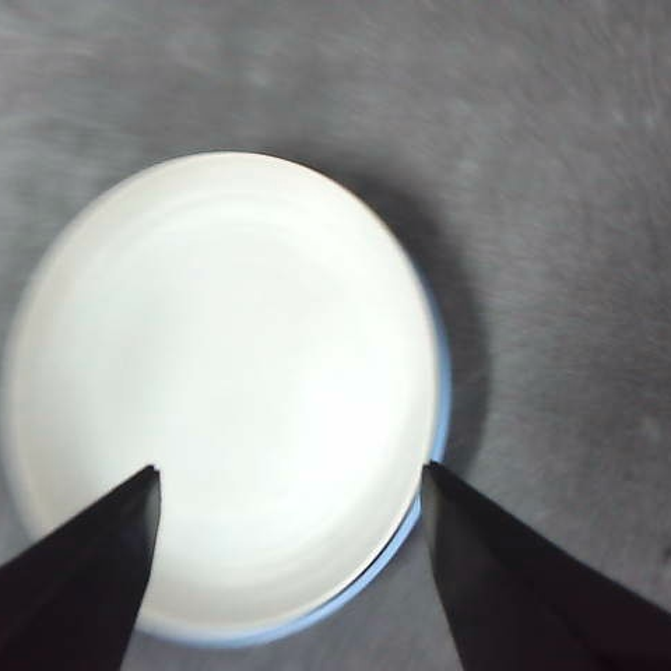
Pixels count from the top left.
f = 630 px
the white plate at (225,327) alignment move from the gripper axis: 1.2 inches to the left, 1.3 inches down
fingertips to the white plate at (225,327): 7.0 inches
